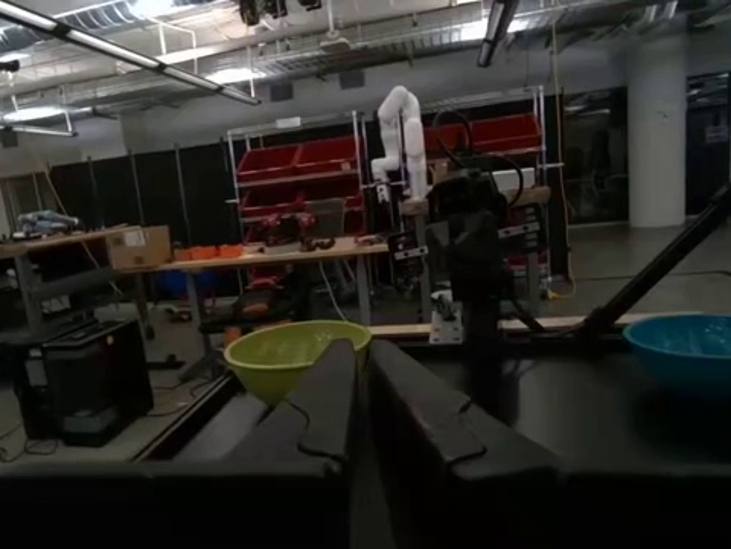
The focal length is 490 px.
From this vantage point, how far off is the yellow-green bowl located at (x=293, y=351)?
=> approx. 0.72 m
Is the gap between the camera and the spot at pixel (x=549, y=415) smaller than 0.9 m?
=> yep
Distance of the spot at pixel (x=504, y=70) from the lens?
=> approx. 5.06 m
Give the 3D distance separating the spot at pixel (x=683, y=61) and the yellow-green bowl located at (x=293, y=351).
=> approx. 5.57 m
